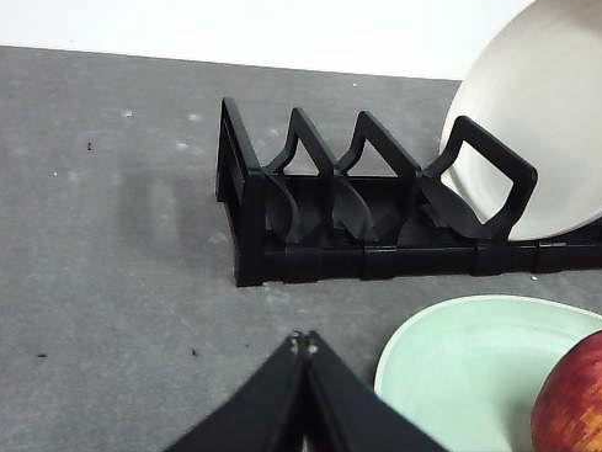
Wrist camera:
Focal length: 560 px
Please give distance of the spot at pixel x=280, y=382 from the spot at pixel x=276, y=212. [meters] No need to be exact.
0.28 m.

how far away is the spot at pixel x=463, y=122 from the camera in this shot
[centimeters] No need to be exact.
44 cm.

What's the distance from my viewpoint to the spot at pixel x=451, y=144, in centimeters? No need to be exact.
46 cm.

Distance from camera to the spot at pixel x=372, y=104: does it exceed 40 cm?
Yes.

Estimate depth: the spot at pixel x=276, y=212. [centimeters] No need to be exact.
38 cm.

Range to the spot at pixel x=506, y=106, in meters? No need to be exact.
0.45 m.

